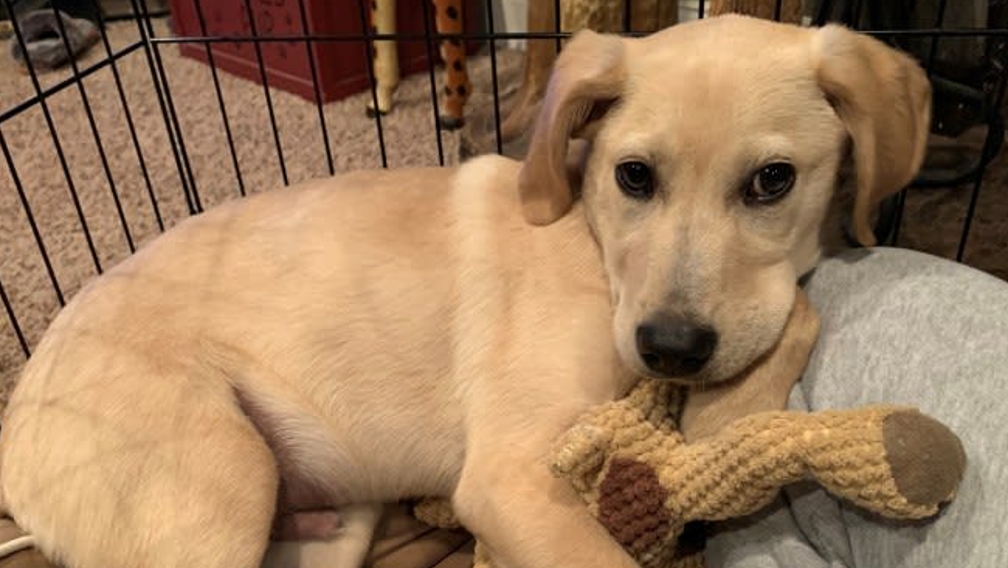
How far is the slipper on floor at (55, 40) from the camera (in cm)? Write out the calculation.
Opposite edges: (12, 39), (98, 39)
Actual size ≈ 13.4 cm
Apparent size = 98 - 12 = 86 px
Focal length ≈ 900 px
Depth = focal length · actual size / apparent size = 900 · 13.4 / 86 = 140.2 cm
